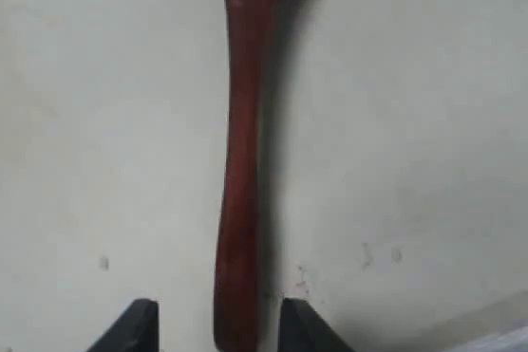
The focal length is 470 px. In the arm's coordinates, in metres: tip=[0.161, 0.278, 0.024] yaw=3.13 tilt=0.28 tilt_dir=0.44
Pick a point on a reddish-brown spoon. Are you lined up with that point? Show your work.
Reddish-brown spoon: at (250, 16)
Spot straight below the gripper: (243, 272)
Error right in the image ~ -0.003 m
Error up in the image ~ 0.073 m
Image right, in the arm's axes = (cos(yaw), sin(yaw)) = (cos(3.13), sin(3.13)) = (-1.000, 0.012)
Image up, in the arm's axes = (-sin(yaw), cos(yaw)) = (-0.012, -1.000)
Move = error right * image right + error up * image up = -0.003 * (-1.000, 0.012) + 0.073 * (-0.012, -1.000) = (0.002, -0.073) m
New position = tip + move = (0.161, 0.278) + (0.002, -0.073) = (0.163, 0.205) m
Distance to move = sqrt(0.002**2 + (-0.073)**2) = 0.073 m
Lined up (within 0.02 m)? 0.073 >= 0.02, so no
